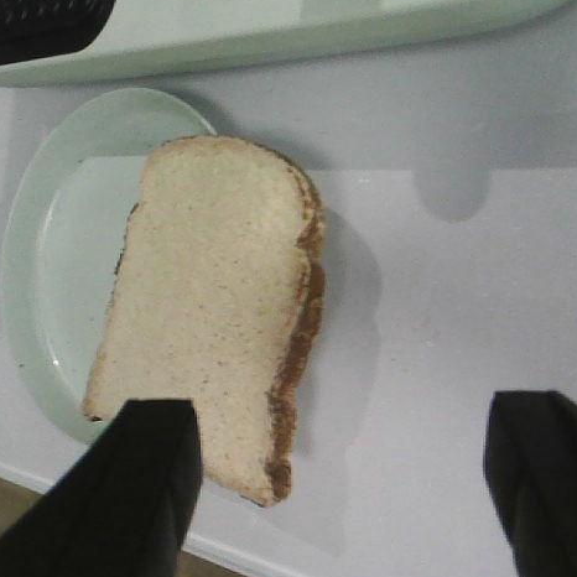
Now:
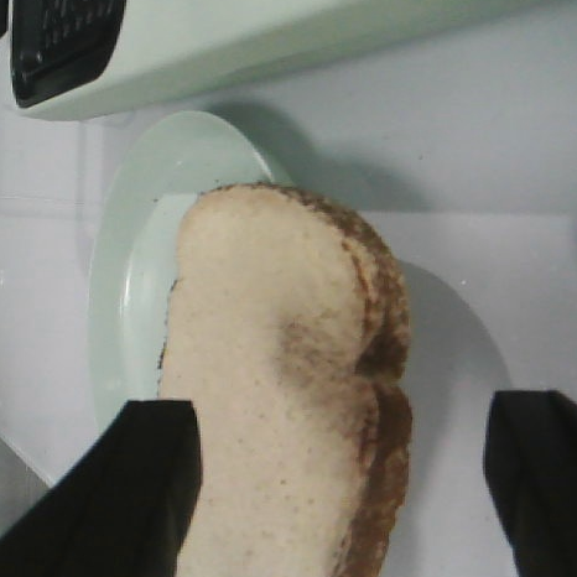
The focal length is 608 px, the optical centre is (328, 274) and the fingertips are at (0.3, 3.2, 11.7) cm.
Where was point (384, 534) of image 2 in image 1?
[305, 353]
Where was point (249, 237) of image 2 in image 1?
[211, 169]
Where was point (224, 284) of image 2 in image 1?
[187, 202]
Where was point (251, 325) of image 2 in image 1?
[212, 227]
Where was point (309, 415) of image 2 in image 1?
[260, 278]
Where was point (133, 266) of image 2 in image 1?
[51, 219]
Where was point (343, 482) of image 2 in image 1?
[286, 313]
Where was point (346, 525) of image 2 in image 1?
[287, 339]
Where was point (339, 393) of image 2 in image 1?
[284, 260]
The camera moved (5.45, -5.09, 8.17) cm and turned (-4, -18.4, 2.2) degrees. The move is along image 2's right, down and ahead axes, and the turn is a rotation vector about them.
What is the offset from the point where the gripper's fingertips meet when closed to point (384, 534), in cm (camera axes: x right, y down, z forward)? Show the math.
Same point in image 1: (305, 353)
Lens distortion: small
Without the rotation = (305, 353) rotated by (4, 18.4, -2.2) degrees = (507, 309)
Parallax in y = 309 - 534 = -225 px
Pixels from centre = 309 - 274 = 35 px
Depth = (focal length * move down - pixels from centre * move ahead) / parallax = (608 * (-5.09) - 35 * 8.17) / (-225) = (-3094.72 - 285.95) / (-225) = -3380.67 / (-225) = 15.0 cm
Right of the camera = (x - centre x) * depth / focal length = (384 - 328) * 15.0 / 608 = 1.4 cm
Down from the camera = (y - centre y) * depth / focal length = (534 - 274) * 15.0 / 608 = 6.4 cm
Offset = (right, down, depth) - fingertips = (1.4, 6.4, 15.0) - (0.3, 3.2, 11.7) = (1.1, 3.2, 3.3) cm
Between the fingers? no
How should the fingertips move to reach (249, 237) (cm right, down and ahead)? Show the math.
Same point in image 1: (211, 169)
Lens distortion: small
Without the rotation = (211, 169) rotated by (4, 18.4, -2.2) degrees = (403, 127)
Parallax in x = 403 - 249 = 154 px
Pixels from centre = 403 - 328 = 75 px
Depth = (focal length * move right - pixels from centre * move ahead) / parallax = (608 * 5.45 - 75 * 8.17) / 154 = (3313.6 - 612.75) / 154 = 2700.85 / 154 = 17.5 cm
Right of the camera = (x - centre x) * depth / focal length = (249 - 328) * 17.5 / 608 = -2.3 cm
Down from the camera = (y - centre y) * depth / focal length = (237 - 274) * 17.5 / 608 = -1.1 cm
Offset = (right, down, depth) - fingertips = (-2.3, -1.1, 17.5) - (0.3, 3.2, 11.7) = (-2.6, -4.3, 5.8) cm
Between the fingers? no
